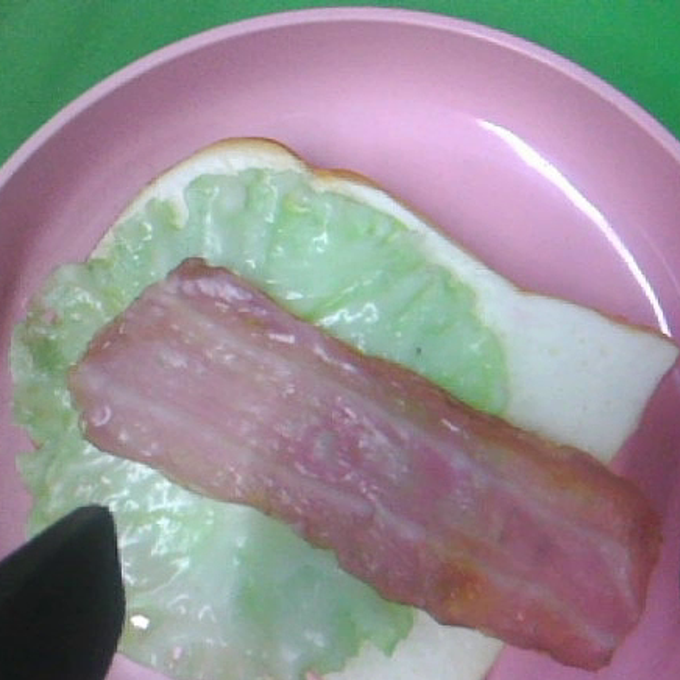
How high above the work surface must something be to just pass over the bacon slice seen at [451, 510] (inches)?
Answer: 1.3 inches
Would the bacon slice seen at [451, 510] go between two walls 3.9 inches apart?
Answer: yes
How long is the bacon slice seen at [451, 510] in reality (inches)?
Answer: 5.4 inches
